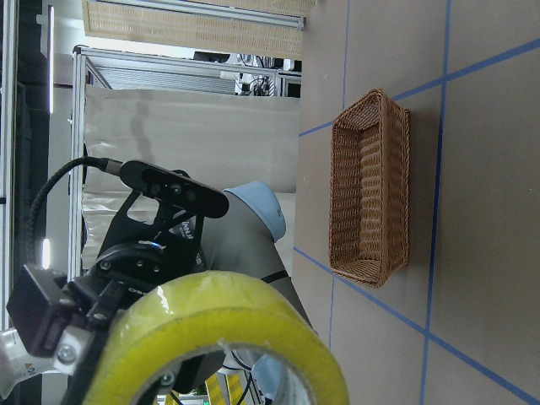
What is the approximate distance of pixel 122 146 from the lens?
1.84 metres

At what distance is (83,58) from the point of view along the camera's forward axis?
1821mm

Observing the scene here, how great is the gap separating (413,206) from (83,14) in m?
1.66

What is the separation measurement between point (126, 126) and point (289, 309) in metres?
1.82

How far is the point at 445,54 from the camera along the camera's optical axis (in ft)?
1.97

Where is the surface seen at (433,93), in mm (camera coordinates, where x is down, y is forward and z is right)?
(-175, 631, 264)

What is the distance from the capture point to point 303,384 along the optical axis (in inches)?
8.00

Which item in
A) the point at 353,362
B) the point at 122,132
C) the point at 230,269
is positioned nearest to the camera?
the point at 230,269

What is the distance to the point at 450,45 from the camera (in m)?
0.59

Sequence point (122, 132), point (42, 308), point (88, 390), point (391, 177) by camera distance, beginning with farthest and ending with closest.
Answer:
point (122, 132), point (391, 177), point (42, 308), point (88, 390)

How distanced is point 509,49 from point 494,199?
187 millimetres

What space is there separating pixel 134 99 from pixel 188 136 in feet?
0.98

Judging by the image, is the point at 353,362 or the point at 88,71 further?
the point at 88,71

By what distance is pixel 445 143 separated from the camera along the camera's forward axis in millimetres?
596

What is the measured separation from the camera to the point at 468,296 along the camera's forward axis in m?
0.54

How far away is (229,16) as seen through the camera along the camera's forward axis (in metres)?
1.30

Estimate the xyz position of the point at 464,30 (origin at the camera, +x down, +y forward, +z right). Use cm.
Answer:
(-24.7, 56.1, 28.1)

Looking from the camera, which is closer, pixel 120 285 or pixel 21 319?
pixel 21 319

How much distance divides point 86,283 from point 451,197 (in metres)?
0.51

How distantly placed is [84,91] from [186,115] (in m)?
0.47

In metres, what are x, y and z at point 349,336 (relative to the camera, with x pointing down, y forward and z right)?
(0.317, 0.915, 0.187)

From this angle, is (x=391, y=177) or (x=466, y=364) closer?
(x=466, y=364)

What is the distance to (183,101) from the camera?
1889 millimetres
